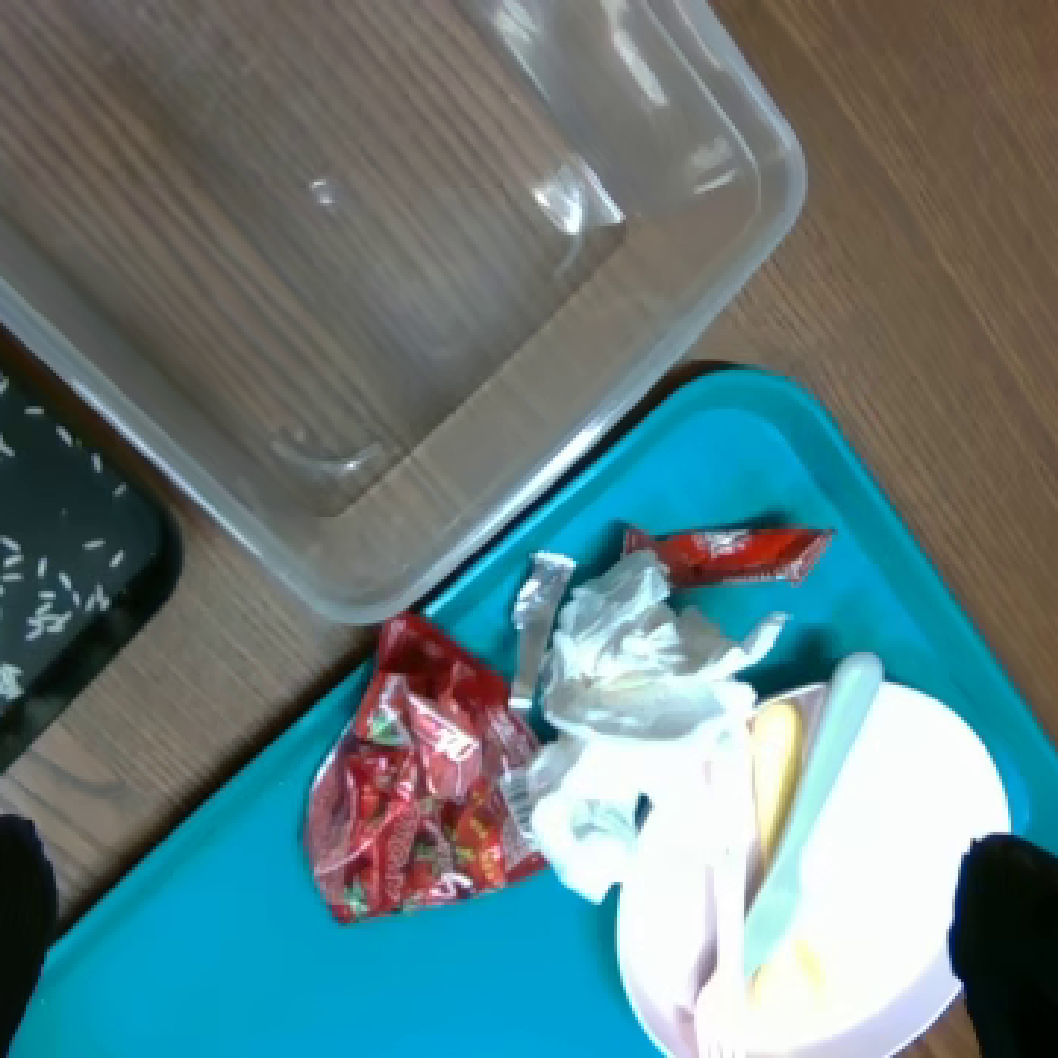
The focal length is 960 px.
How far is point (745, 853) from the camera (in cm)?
39.6
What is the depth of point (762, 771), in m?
0.394
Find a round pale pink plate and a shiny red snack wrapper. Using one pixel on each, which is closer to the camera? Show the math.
Round pale pink plate: pixel (918, 803), depth ≈ 41.8 cm
Shiny red snack wrapper: pixel (415, 836), depth ≈ 34.5 cm
Comparison: 34.5 < 41.8
Closer: shiny red snack wrapper
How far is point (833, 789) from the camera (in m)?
0.406
